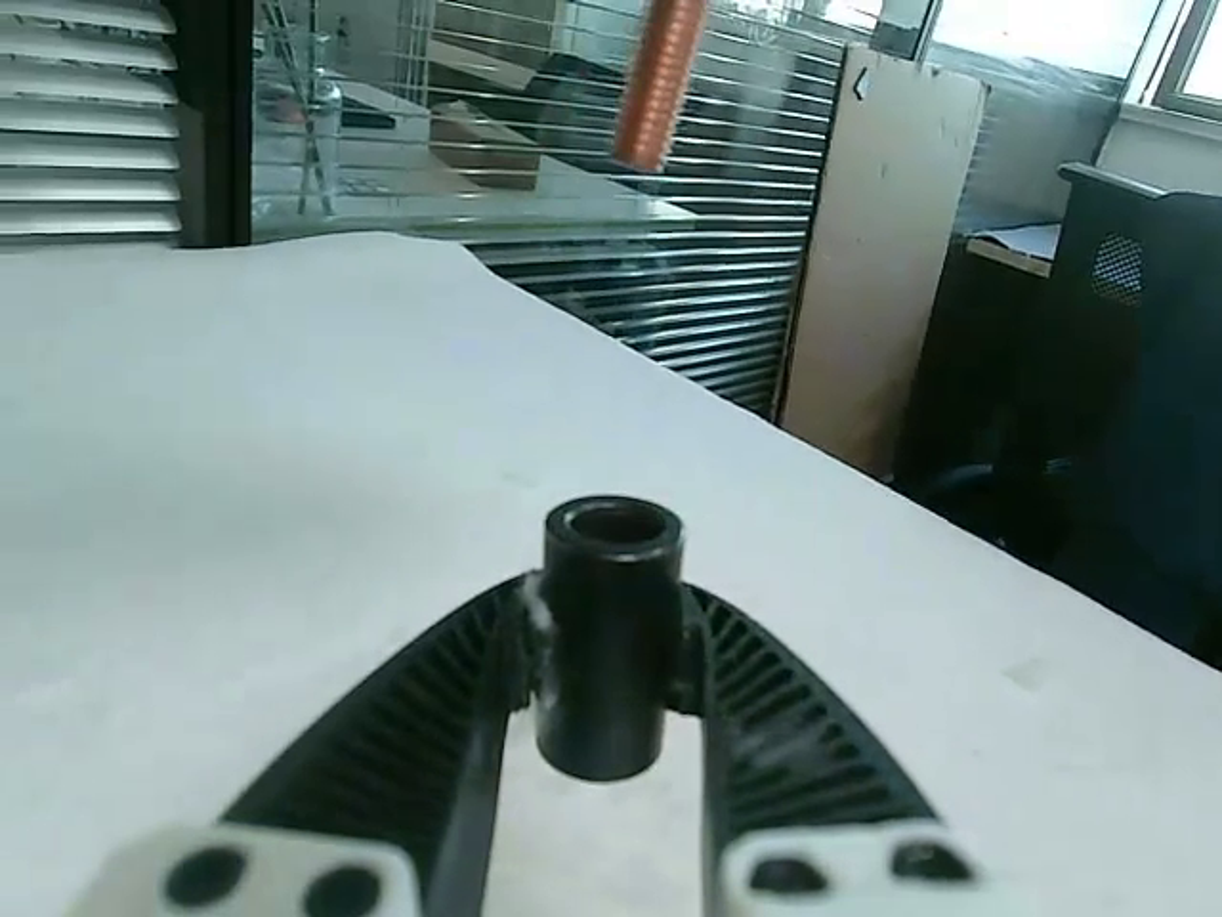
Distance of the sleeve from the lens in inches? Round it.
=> around 4 inches
